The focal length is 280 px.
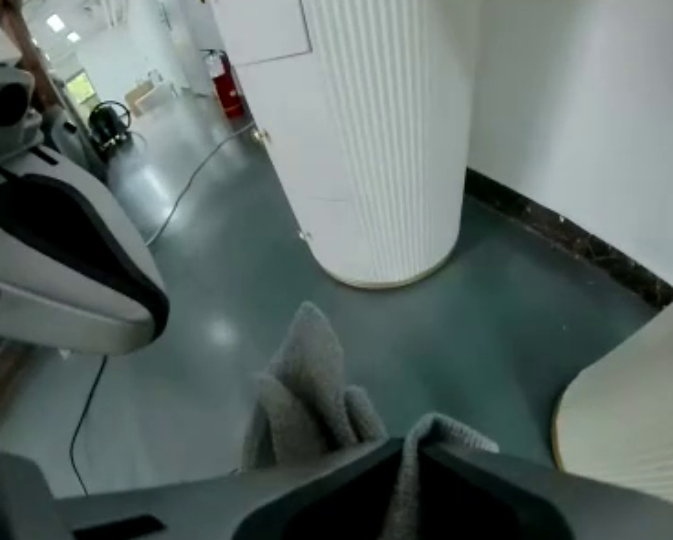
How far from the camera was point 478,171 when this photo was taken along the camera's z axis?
715mm

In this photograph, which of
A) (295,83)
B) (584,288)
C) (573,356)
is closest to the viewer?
(295,83)

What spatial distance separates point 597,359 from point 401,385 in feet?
1.42

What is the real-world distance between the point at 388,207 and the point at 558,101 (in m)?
0.44

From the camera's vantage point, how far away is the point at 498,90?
0.53 metres

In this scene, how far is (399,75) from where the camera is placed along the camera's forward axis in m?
0.31

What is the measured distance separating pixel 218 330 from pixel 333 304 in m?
0.31

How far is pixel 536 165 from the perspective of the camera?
1.797 ft

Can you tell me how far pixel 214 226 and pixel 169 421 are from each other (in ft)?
2.20

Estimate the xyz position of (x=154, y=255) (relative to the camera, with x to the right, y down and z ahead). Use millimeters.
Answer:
(-700, -67, 1026)

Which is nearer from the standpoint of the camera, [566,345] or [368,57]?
[368,57]

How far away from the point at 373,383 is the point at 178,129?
8.593 feet

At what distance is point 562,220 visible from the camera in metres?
0.56

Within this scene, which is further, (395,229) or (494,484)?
(395,229)

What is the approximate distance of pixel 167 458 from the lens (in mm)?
523

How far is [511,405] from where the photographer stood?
40.9cm

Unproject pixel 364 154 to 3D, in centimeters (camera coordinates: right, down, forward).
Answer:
(3.7, -17.0, 39.8)

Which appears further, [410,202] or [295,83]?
[410,202]

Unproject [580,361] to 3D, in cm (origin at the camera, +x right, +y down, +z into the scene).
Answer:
(49.9, 18.4, 40.8)

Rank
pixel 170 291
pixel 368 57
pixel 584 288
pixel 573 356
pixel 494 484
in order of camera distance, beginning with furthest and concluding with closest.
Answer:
pixel 170 291 > pixel 584 288 > pixel 573 356 > pixel 368 57 > pixel 494 484

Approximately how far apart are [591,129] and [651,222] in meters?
0.24

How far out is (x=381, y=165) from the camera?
0.41 m

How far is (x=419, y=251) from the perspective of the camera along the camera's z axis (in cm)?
56.6
